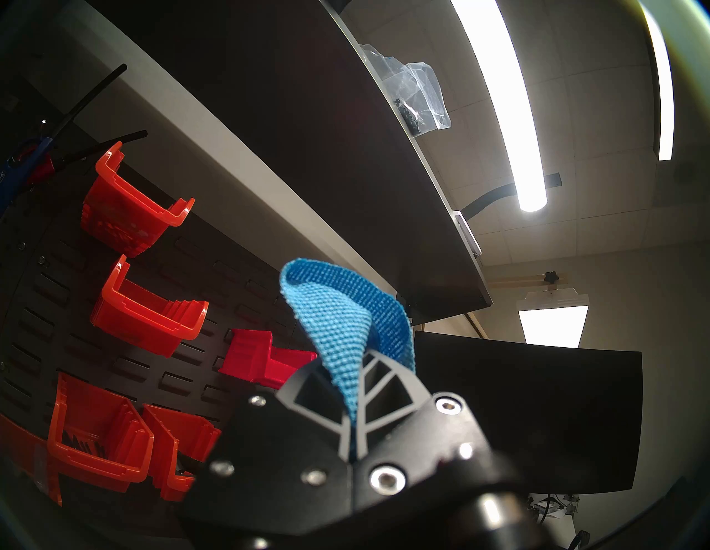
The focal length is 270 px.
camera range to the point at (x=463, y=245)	25.1 in
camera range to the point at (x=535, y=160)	22.2 in
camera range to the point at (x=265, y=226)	27.2 in
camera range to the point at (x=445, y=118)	15.5 in
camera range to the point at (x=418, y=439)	2.6 in
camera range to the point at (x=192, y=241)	17.1 in
